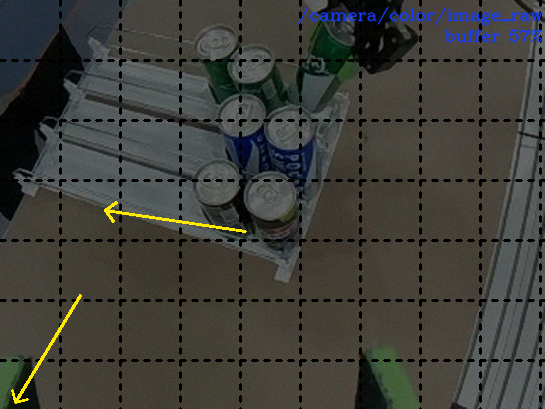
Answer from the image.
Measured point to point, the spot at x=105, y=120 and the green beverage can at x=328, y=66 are thirty-four centimetres apart.
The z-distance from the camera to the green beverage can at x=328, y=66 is sixty-two centimetres.
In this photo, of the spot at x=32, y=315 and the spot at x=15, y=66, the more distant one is the spot at x=32, y=315.
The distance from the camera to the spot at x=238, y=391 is sixty-five centimetres.
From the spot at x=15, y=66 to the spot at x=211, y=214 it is twenty-five centimetres.
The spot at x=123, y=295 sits seventy-one centimetres from the camera.
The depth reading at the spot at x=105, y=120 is seventy-nine centimetres.
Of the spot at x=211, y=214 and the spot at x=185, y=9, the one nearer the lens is the spot at x=211, y=214.
